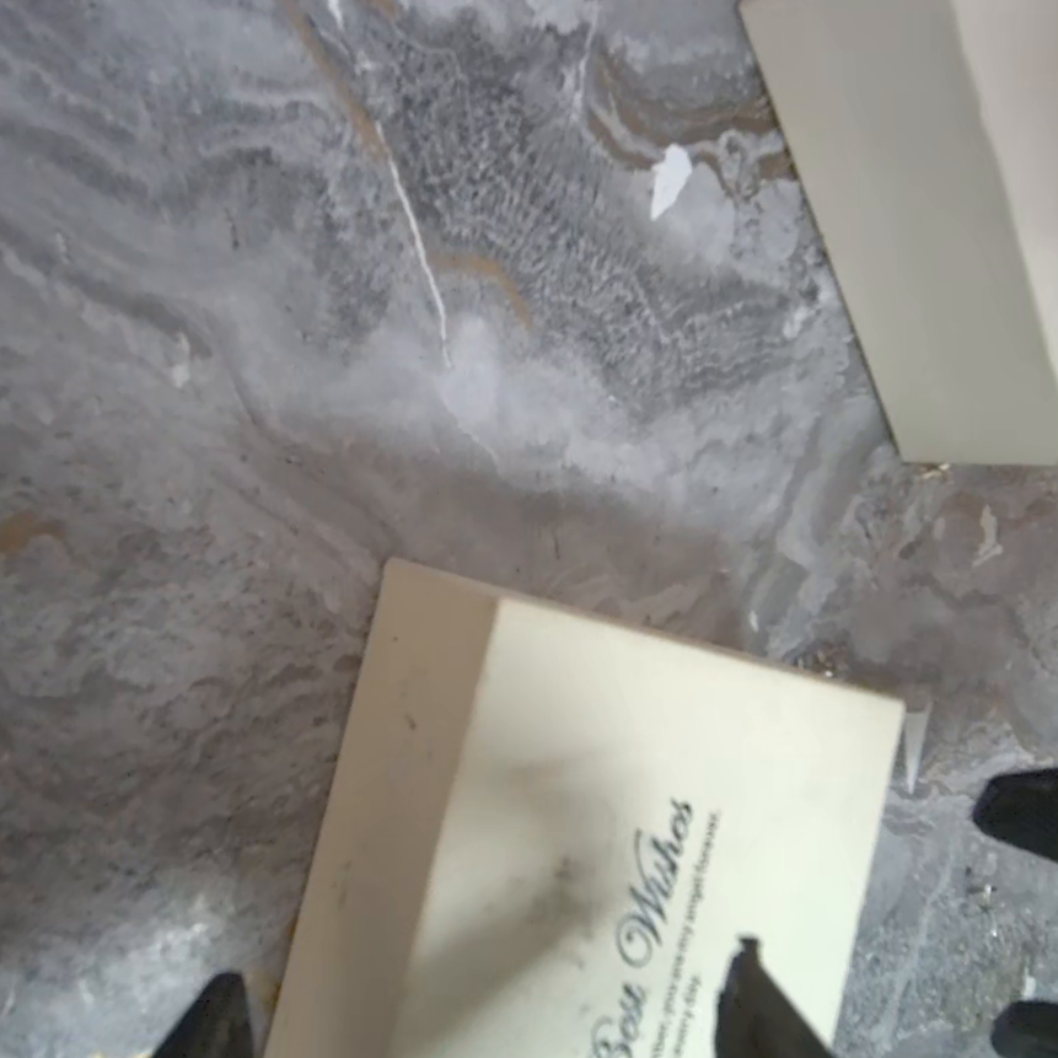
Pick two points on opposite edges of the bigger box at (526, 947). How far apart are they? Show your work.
Actual size ≈ 8.1 cm
Edge pixels: (307, 893), (831, 1024)
Size in the image = √((831 - 307)² + (1024 - 893)²) = 540 px
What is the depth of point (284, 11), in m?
0.11
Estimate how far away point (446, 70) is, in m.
0.12
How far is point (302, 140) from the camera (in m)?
0.11
